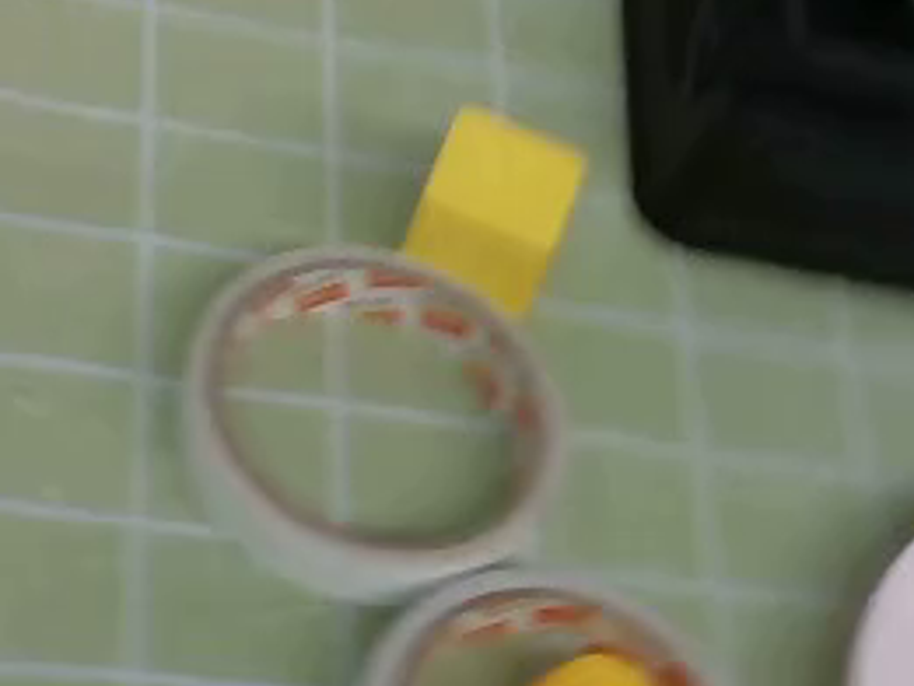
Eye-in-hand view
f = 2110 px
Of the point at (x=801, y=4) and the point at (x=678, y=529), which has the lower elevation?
The point at (x=678, y=529).
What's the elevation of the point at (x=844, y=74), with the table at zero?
3.9 centimeters.
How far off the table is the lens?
41.7 centimeters.
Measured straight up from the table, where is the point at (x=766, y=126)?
3.6 centimeters.
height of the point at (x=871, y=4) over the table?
3.1 centimeters.
